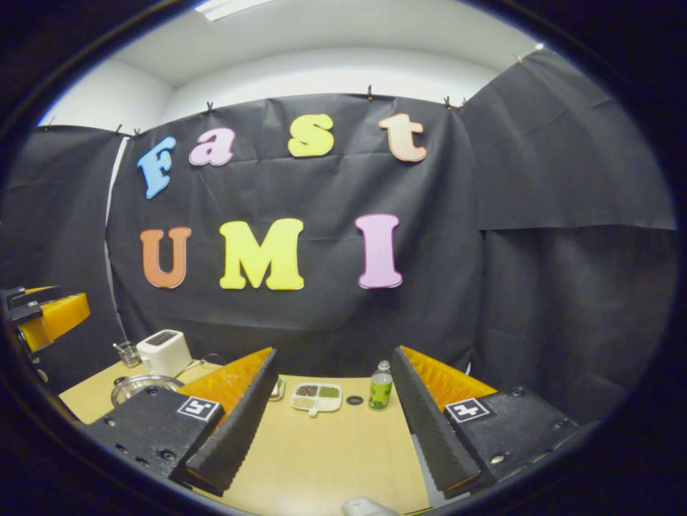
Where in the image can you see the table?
(319, 458)

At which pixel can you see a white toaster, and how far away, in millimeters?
(162, 350), 558 millimeters

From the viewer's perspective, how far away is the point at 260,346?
0.85 meters

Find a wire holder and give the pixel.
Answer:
(127, 352)

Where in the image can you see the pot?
(141, 388)

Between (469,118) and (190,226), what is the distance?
1.34m

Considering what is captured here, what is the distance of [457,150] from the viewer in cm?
79.7

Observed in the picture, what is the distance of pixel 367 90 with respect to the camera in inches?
31.62

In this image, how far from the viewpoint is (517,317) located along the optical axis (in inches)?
23.57

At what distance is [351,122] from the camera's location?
0.82 meters

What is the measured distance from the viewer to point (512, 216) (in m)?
0.61

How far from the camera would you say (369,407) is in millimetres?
546

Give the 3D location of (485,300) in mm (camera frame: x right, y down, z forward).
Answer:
(575, 190, 785)

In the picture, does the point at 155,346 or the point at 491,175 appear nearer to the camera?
the point at 155,346

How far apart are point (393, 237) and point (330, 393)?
0.66 m

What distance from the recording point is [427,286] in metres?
0.86

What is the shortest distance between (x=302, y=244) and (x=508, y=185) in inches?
31.63

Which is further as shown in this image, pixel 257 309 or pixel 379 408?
pixel 257 309

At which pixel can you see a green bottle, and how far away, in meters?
(381, 385), 0.509 meters

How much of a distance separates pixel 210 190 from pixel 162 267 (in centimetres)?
43.3

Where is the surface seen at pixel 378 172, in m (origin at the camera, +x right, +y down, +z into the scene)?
(0.139, -0.374, 0.825)

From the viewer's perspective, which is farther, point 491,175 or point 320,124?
point 320,124
